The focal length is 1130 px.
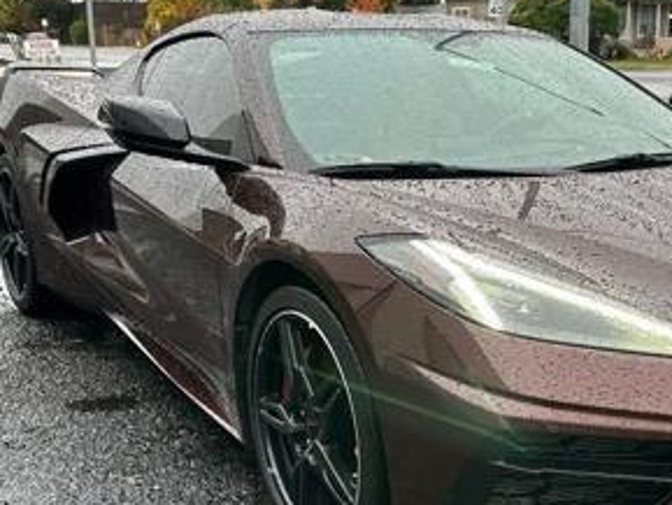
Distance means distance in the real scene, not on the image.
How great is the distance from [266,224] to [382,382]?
2.12 ft

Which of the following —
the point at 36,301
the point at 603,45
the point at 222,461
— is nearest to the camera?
the point at 222,461

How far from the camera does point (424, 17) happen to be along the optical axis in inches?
155

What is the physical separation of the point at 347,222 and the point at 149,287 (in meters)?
1.23

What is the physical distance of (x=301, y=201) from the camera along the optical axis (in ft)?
9.09

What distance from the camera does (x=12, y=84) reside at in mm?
5341

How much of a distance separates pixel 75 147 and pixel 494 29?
155cm

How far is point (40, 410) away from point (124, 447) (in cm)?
52

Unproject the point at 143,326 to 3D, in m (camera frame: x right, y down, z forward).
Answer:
(-0.62, 0.25, 3.78)

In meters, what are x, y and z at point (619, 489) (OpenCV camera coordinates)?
(0.54, 0.45, 2.08)

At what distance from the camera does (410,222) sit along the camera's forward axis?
2.51m

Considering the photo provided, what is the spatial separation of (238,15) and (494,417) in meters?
2.23

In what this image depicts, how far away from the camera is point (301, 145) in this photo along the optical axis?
10.0 feet

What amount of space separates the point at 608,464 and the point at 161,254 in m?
1.80

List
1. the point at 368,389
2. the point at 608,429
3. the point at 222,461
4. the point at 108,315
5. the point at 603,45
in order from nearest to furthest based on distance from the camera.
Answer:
the point at 608,429 → the point at 368,389 → the point at 222,461 → the point at 108,315 → the point at 603,45

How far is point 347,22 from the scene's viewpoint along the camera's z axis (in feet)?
12.4

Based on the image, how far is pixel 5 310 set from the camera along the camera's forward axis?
547cm

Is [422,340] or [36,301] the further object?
[36,301]

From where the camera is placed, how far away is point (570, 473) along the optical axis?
2.08 metres

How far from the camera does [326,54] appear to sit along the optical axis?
3.48 metres

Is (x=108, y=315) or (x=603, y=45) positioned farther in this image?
(x=603, y=45)

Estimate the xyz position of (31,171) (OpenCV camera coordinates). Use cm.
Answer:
(-117, -31, 465)

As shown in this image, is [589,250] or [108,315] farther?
[108,315]
